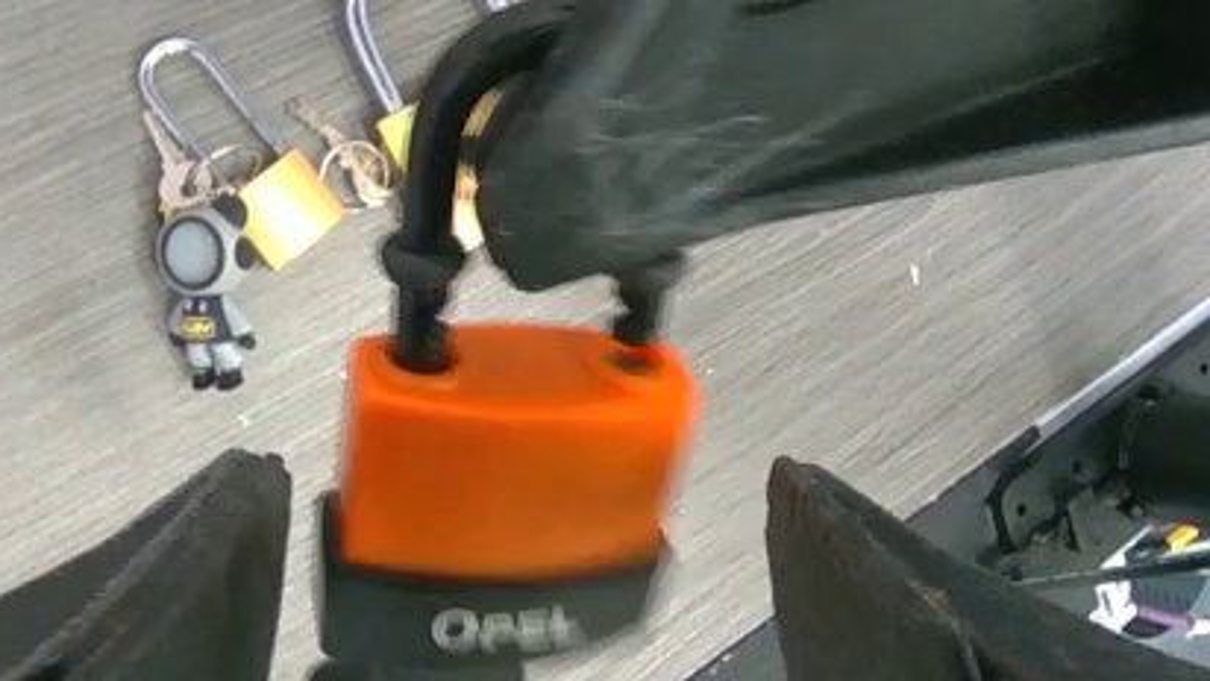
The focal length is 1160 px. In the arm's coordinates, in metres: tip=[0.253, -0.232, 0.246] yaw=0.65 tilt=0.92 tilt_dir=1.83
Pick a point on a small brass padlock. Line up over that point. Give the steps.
Small brass padlock: pixel (289, 198)
Where the gripper would land: (529, 476)
Offset right in the picture: about 0.025 m, ignoring height (the point only appears left of the landing spot because of the viewpoint)
Offset up in the picture: about 0.050 m
Picture right, in the arm's axes = (cos(yaw), sin(yaw)) = (cos(0.65), sin(0.65)) = (0.796, 0.605)
Picture up, in the arm's axes = (-sin(yaw), cos(yaw)) = (-0.605, 0.796)
Move = offset right * picture right + offset up * picture up = 0.025 * (0.796, 0.605) + 0.050 * (-0.605, 0.796) = (-0.010, 0.055) m
Target = tip + move = (0.253, -0.232) + (-0.010, 0.055) = (0.243, -0.177) m
Length of the move = sqrt((-0.010)^2 + 0.055^2) = 0.056 m
Lined up before moving (within 0.02 m)? 0.056 >= 0.02, so no
